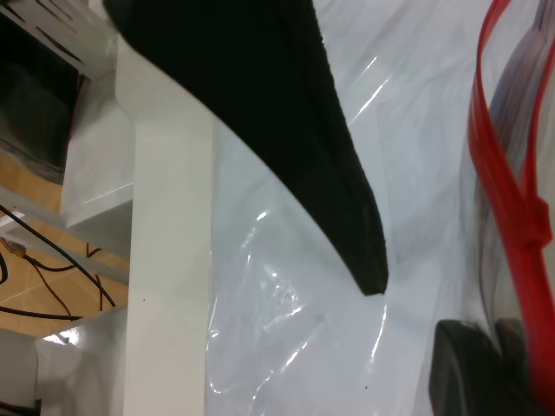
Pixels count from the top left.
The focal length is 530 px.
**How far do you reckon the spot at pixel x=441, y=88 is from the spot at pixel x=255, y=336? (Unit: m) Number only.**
0.159

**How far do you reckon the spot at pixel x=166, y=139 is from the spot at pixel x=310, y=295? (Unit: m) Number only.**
0.178

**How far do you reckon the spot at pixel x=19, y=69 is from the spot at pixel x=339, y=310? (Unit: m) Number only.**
1.044

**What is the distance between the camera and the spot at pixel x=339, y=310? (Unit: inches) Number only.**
10.0

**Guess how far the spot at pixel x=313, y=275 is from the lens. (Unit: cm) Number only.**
26.9

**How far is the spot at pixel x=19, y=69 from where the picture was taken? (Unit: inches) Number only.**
42.4

